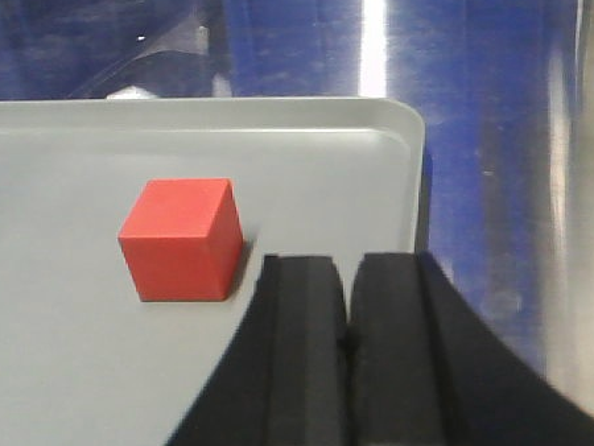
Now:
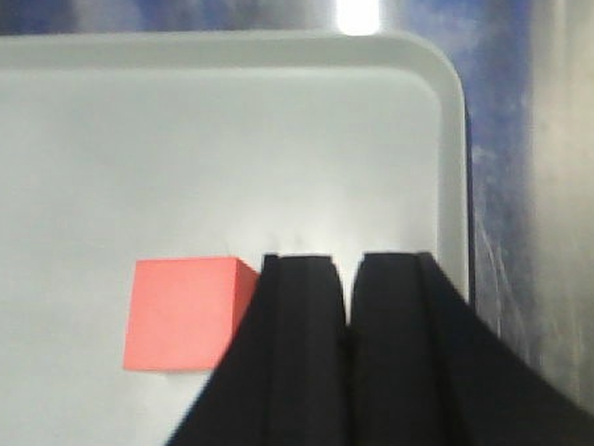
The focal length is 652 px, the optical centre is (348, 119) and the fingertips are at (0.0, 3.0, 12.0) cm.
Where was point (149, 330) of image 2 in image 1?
[148, 216]
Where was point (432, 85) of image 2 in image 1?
[406, 139]
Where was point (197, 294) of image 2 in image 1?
[194, 200]
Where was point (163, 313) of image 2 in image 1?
[163, 207]
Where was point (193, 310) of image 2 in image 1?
[186, 207]
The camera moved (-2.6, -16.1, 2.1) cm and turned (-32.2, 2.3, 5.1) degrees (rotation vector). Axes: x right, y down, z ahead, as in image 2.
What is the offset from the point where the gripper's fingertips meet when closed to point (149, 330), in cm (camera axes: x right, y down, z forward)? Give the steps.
Match in image 1: (148, 216)
Lens distortion: small
Without the rotation = (148, 216) rotated by (32.2, -2.3, -5.1) degrees = (95, -147)
Parallax in y = -147 − 330 = -477 px
Pixels from centre = -147 − 119 = -266 px
Depth = (focal length × move down − pixels from centre × move ahead) ÷ parallax = (652 × (-16.1) − (-266) × 2.1) ÷ (-477) = (-10497.2 − (-558.6)) ÷ (-477) = -9938.6 ÷ (-477) = 20.8 cm
Right of the camera = (x − centre x) × depth ÷ focal length = (149 − 348) × 20.8 ÷ 652 = -6.3 cm
Down from the camera = (y − centre y) × depth ÷ focal length = (330 − 119) × 20.8 ÷ 652 = 6.7 cm
From the fingertips = (right, down, depth) − fingertips = (-6.3, 6.7, 20.8) − (0.0, 3.0, 12.0) = (-6.3, 3.7, 8.8) cm
Would closing now pinch that exact spot? no
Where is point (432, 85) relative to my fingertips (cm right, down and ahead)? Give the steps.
Match in image 1: (406, 139)
Lens distortion: small
Without the rotation = (406, 139) rotated by (32.2, -2.3, -5.1) degrees = (369, -268)
Parallax in y = -268 − 85 = -353 px
Pixels from centre = -268 − 119 = -387 px
Depth = (focal length × move down − pixels from centre × move ahead) ÷ parallax = (652 × (-16.1) − (-387) × 2.1) ÷ (-353) = (-10497.2 − (-812.7)) ÷ (-353) = -9684.5 ÷ (-353) = 27.4 cm
Right of the camera = (x − centre x) × depth ÷ focal length = (432 − 348) × 27.4 ÷ 652 = 3.5 cm
Down from the camera = (y − centre y) × depth ÷ focal length = (85 − 119) × 27.4 ÷ 652 = -1.4 cm
From the fingertips = (right, down, depth) − fingertips = (3.5, -1.4, 27.4) − (0.0, 3.0, 12.0) = (3.5, -4.4, 15.4) cm
Would closing now pinch that exact spot? no
